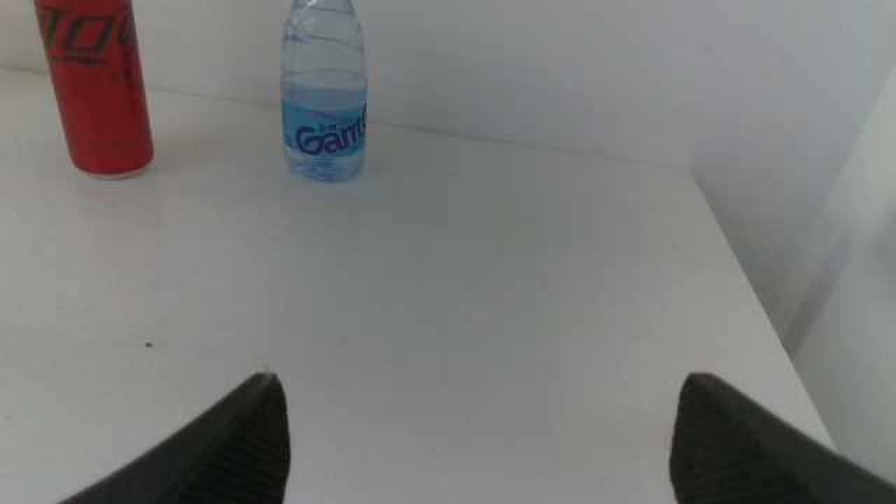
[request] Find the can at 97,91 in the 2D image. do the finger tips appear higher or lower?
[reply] lower
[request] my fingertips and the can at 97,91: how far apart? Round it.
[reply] 42 centimetres
